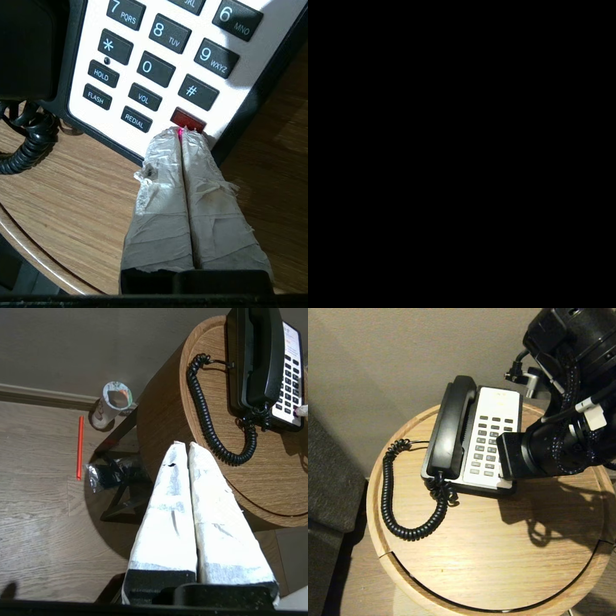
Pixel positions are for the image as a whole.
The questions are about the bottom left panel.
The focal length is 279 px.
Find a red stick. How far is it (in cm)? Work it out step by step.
Position in the image: (80, 447)
Edge pixels: (78, 480), (81, 415)
Span in the image = sqrt((81 - 78)^2 + (480 - 415)^2) = 65 px
Actual span: about 22.8 cm
Distance = focal length * actual span / span in the image = 279 * 22.8 / 65 = 97.9 cm
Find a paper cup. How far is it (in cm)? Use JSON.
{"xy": [113, 402], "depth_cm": 86.0}
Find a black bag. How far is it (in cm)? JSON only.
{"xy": [108, 473], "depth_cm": 94.0}
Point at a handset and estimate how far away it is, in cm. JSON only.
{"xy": [262, 355], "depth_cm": 43.2}
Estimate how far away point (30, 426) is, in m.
0.869
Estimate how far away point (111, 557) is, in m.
0.877
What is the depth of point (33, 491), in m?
0.821
